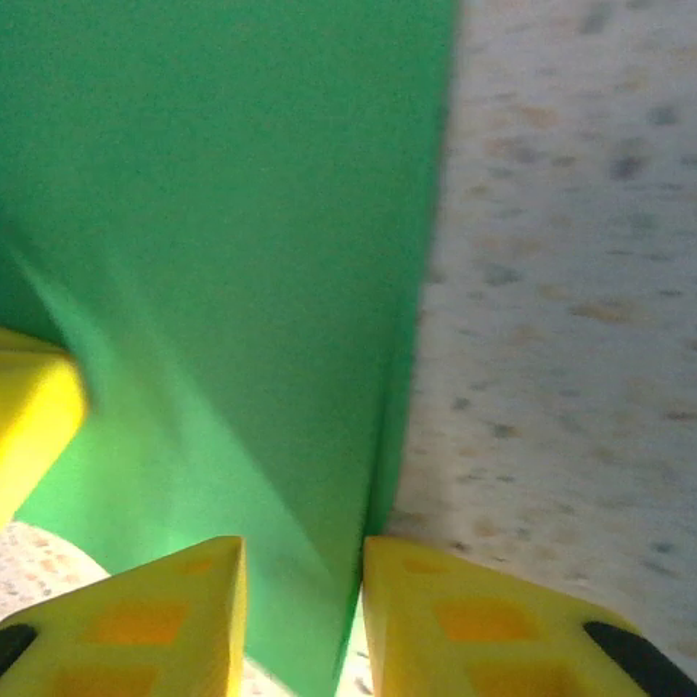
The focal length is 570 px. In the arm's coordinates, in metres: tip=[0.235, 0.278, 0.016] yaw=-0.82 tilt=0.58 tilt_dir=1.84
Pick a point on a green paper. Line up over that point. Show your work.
Green paper: at (211, 173)
Spot straight below the gripper: (318, 550)
Error right in the picture ≈ -0.018 m
Error up in the picture ≈ 0.063 m
Picture right, in the arm's axes = (cos(yaw), sin(yaw)) = (cos(-0.82), sin(-0.82)) = (0.682, -0.731)
Picture up, in the arm's axes = (-sin(yaw), cos(yaw)) = (0.731, 0.682)
Move = error right * picture right + error up * picture up = -0.018 * (0.682, -0.731) + 0.063 * (0.731, 0.682) = (0.034, 0.056) m
Goal = tip + move = (0.235, 0.278) + (0.034, 0.056) = (0.269, 0.334) m
Distance to move = sqrt(0.034^2 + 0.056^2) = 0.066 m
Lined up to begin with (within 0.02 m)? 0.066 >= 0.02, so no
